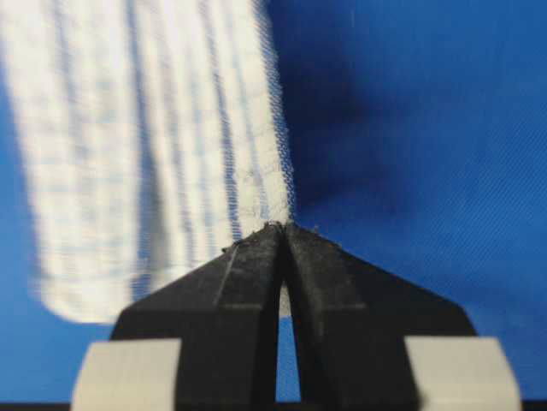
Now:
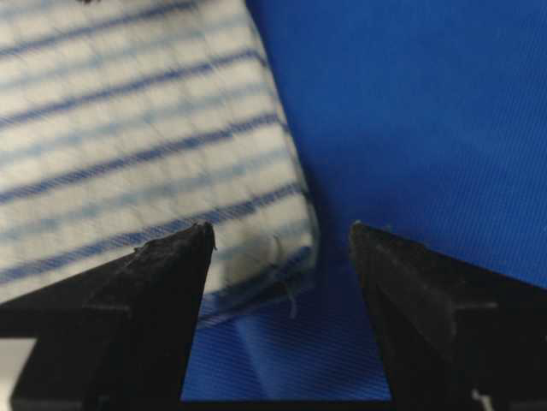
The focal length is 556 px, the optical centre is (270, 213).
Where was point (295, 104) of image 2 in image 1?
out of view
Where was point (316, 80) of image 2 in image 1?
out of view
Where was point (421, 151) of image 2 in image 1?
out of view
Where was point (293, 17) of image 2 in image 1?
out of view
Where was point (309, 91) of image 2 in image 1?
out of view
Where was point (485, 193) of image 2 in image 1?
out of view
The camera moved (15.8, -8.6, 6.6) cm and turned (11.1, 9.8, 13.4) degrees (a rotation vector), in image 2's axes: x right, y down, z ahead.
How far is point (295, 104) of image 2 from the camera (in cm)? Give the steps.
Same point in image 1: out of view, so can't triangulate
Depth: about 19.8 cm
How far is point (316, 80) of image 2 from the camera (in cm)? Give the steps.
Same point in image 1: out of view, so can't triangulate
Depth: about 20.1 cm
